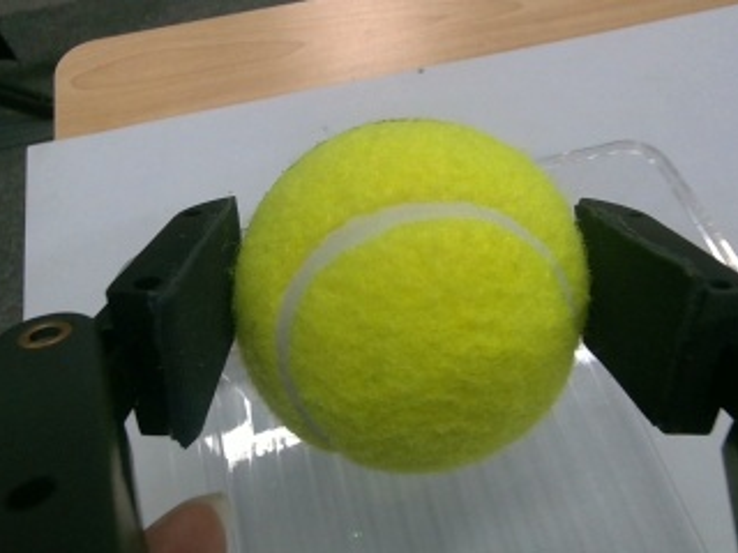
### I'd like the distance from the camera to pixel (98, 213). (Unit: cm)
Close to 23.3 centimeters.

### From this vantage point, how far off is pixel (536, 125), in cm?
Close to 24.8 centimeters.

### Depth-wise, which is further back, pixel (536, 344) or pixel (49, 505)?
I think pixel (536, 344).

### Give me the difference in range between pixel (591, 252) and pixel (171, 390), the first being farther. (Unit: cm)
Pixel (591, 252) is farther by 2.0 centimeters.

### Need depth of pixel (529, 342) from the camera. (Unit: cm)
Pixel (529, 342) sits about 8.4 centimeters away.

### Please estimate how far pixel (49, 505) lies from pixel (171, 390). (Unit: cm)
They're about 3.0 centimeters apart.

